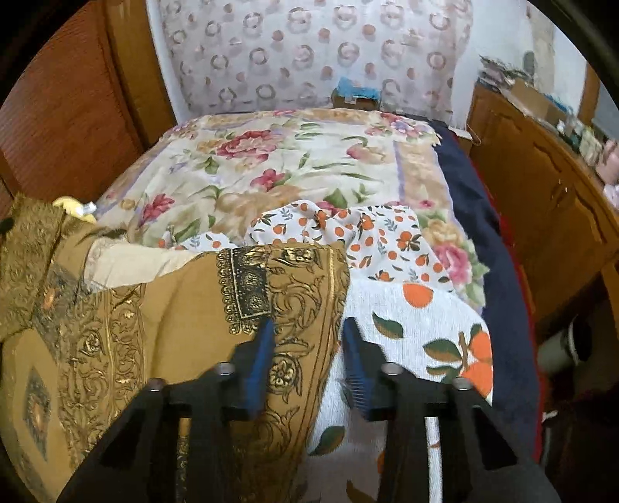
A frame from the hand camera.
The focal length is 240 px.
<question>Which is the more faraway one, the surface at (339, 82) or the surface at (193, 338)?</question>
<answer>The surface at (339, 82)</answer>
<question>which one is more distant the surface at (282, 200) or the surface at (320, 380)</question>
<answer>The surface at (282, 200)</answer>
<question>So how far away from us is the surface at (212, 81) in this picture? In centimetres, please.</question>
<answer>128.6 centimetres</answer>
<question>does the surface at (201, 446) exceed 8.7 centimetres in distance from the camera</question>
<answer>No</answer>
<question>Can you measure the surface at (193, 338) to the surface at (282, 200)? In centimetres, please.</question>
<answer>45.9 centimetres</answer>
